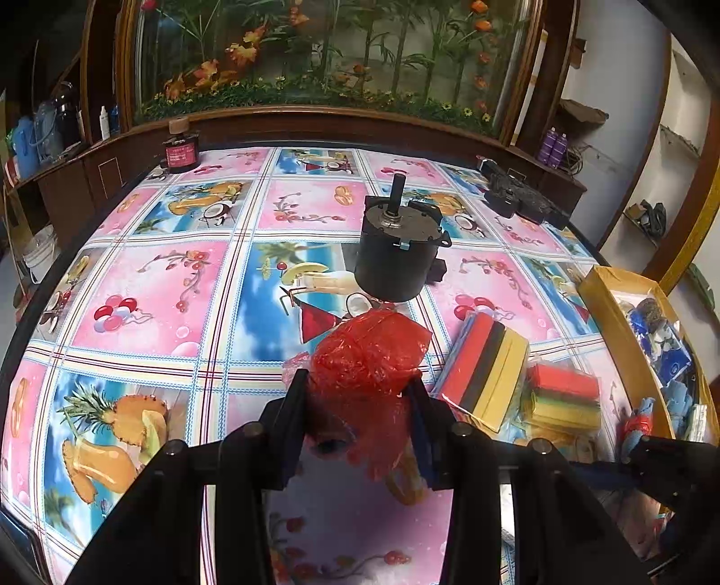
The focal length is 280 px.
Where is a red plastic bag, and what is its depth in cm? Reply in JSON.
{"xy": [363, 364], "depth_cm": 10.3}
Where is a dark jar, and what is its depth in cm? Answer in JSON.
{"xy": [181, 147], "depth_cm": 30.8}
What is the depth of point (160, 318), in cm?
16.5
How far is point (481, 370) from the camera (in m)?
0.16
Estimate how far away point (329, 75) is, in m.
0.85
